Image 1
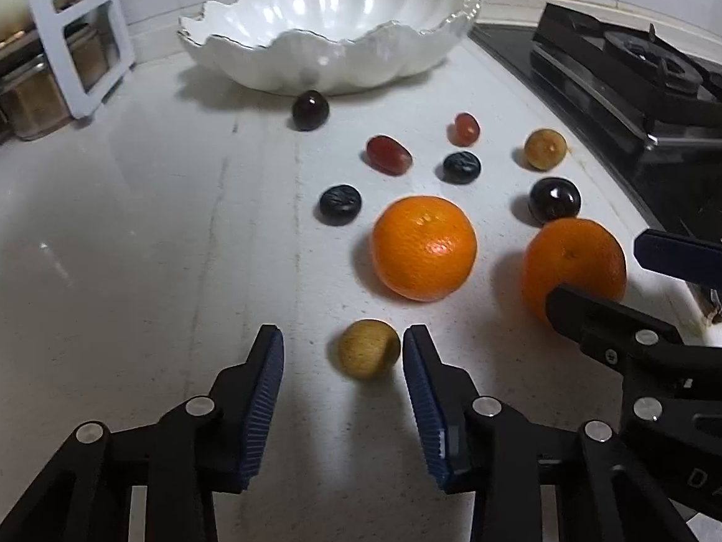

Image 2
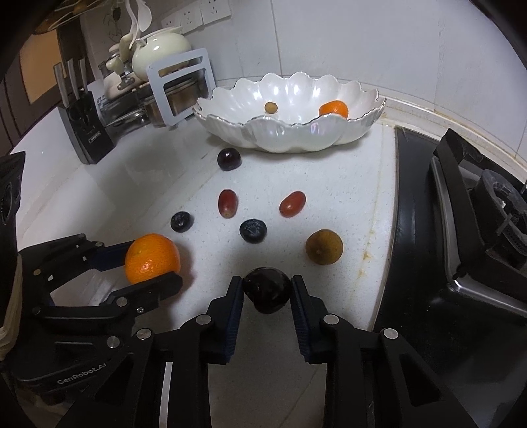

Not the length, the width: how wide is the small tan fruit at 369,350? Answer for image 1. I'd put it at 2.6cm.
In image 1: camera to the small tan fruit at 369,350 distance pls 13.3cm.
